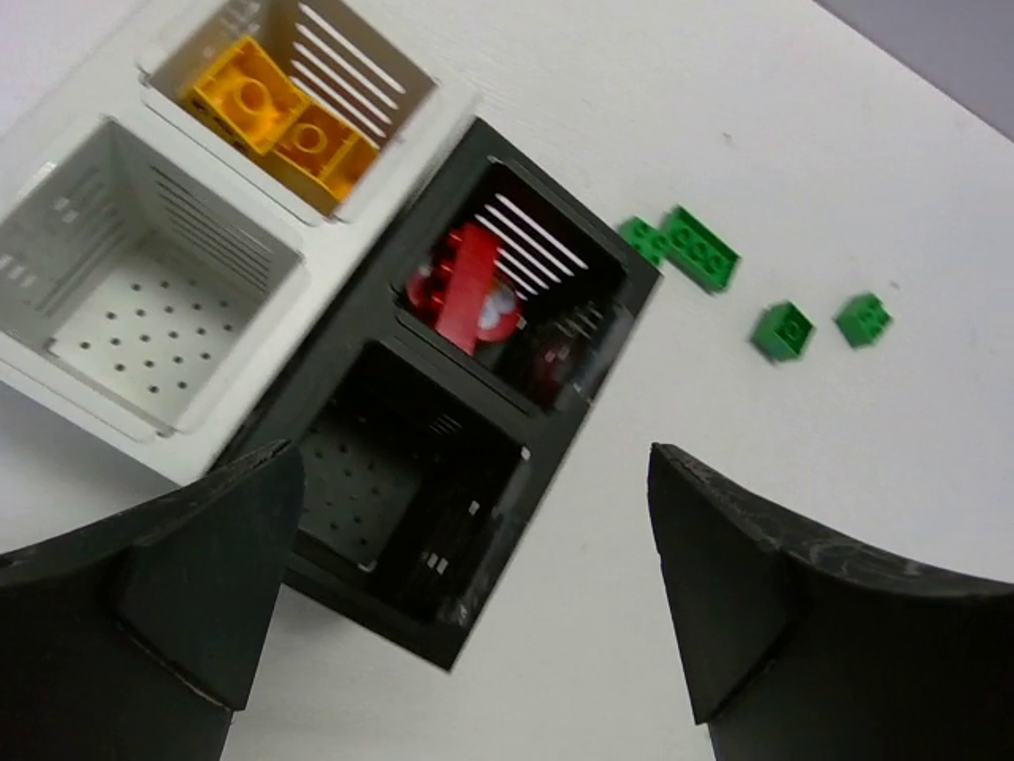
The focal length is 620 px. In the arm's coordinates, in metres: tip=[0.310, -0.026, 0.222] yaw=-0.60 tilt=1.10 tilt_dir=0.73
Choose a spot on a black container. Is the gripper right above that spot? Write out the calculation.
Black container: pixel (460, 482)
Where the gripper would land: (332, 473)
Error right in the picture ≈ 0.048 m
Error up in the picture ≈ -0.005 m
Picture right, in the arm's axes = (cos(yaw), sin(yaw)) = (cos(-0.60), sin(-0.60)) = (0.825, -0.565)
Picture up, in the arm's axes = (-sin(yaw), cos(yaw)) = (0.565, 0.825)
Move = error right × picture right + error up × picture up = 0.048 × (0.825, -0.565) + (-0.005) × (0.565, 0.825) = (0.037, -0.031) m
Target = tip + move = (0.310, -0.026) + (0.037, -0.031) = (0.347, -0.057) m
Distance to move = √(0.037² + (-0.031)²) = 0.048 m
Lined up (within 0.02 m)? 0.048 ≥ 0.02, so no
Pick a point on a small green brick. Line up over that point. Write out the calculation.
Small green brick: pixel (783, 332)
Where the gripper would land: (332, 473)
Error right in the picture ≈ 0.318 m
Error up in the picture ≈ 0.106 m
Picture right, in the arm's axes = (cos(yaw), sin(yaw)) = (cos(-0.60), sin(-0.60)) = (0.825, -0.565)
Picture up, in the arm's axes = (-sin(yaw), cos(yaw)) = (0.565, 0.825)
Move = error right × picture right + error up × picture up = 0.318 × (0.825, -0.565) + 0.106 × (0.565, 0.825) = (0.322, -0.092) m
Target = tip + move = (0.310, -0.026) + (0.322, -0.092) = (0.632, -0.118) m
Distance to move = √(0.322² + (-0.092)²) = 0.335 m
Lined up already (within 0.02 m)? 0.335 ≥ 0.02, so no
